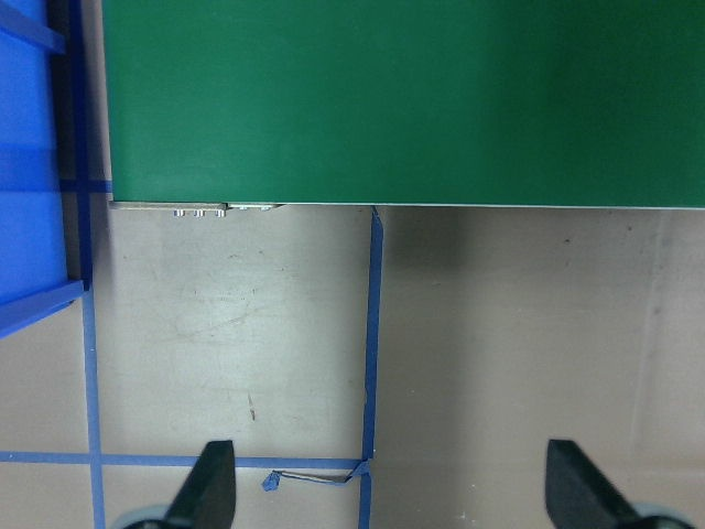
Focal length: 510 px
The spot at pixel (107,288) or the spot at pixel (572,34), farther from camera? the spot at pixel (107,288)
How far is the spot at pixel (376,337) from me, looking through this camera (inches)? ~17.3 inches
Is the spot at pixel (345,273) or is the spot at pixel (2,315) the farther one from the camera? the spot at pixel (345,273)
Find the distance between the spot at pixel (193,105) and the camera. Report lengths in inches. ~13.3 inches
From this vantage point, how far off is the spot at pixel (419,371) (inches)? ~17.5 inches
How far is it from the spot at pixel (193,105) over to the spot at pixel (345,273) (inches)? ~6.9 inches
Now find how far the spot at pixel (376,337) is from the spot at pixel (419,371). Report lengths in inches. ~1.9 inches
Between the spot at pixel (107,288) and the spot at pixel (2,315), how far is it (inches)? ~4.1 inches
